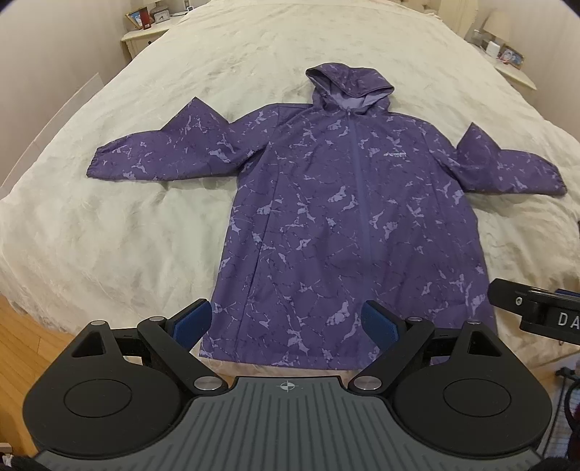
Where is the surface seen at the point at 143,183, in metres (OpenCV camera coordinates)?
(-0.269, -0.117, 0.440)

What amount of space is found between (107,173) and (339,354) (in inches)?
20.60

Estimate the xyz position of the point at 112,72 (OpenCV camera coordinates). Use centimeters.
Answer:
(-119.2, -117.5, 124.8)

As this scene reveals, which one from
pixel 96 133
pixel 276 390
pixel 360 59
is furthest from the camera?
pixel 360 59

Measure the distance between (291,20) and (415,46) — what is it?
1.781ft

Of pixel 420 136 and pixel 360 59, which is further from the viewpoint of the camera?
pixel 360 59

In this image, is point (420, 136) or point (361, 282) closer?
point (361, 282)

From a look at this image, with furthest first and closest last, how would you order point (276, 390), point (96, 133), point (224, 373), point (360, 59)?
1. point (360, 59)
2. point (96, 133)
3. point (224, 373)
4. point (276, 390)

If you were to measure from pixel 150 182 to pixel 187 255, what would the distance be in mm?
179

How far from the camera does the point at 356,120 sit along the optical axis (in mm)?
528

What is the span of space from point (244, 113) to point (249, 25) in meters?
0.723

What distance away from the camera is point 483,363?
0.060 metres

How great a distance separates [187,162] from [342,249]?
301 millimetres

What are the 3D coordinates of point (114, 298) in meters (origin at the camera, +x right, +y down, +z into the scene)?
(-0.259, 0.076, 0.338)

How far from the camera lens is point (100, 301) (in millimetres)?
334

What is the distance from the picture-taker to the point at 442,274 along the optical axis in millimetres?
360

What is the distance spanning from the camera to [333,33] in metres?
0.829

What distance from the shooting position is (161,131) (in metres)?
0.490

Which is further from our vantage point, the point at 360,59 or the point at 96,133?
the point at 360,59

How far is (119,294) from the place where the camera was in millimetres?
340

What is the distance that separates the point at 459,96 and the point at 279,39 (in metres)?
0.645

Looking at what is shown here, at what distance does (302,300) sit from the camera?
34.9cm

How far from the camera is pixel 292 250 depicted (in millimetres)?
375
